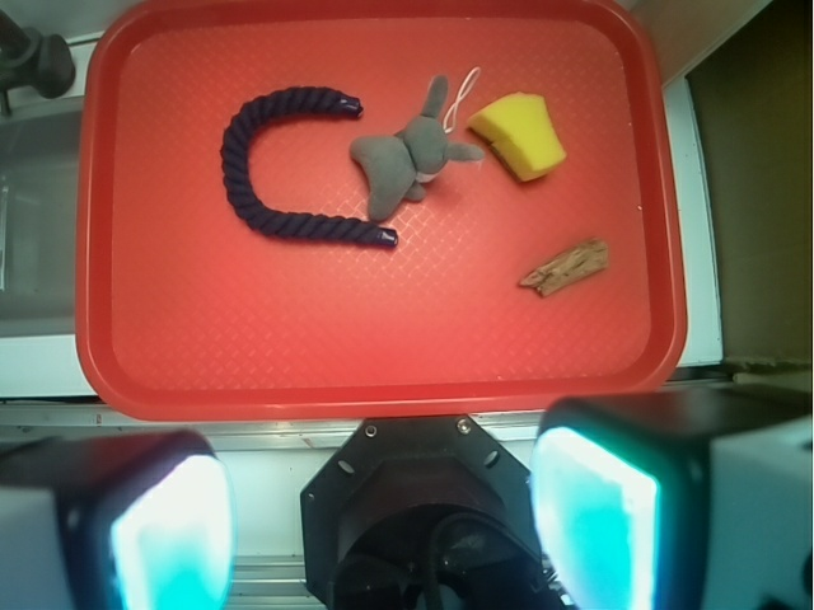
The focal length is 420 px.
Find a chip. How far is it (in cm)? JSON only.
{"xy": [565, 268], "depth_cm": 27.7}
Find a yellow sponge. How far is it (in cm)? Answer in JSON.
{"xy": [518, 136], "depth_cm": 26.7}
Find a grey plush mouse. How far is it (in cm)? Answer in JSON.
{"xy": [403, 159], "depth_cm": 25.8}
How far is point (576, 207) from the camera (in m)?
0.296
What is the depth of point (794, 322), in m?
0.240
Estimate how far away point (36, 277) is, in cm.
29.1
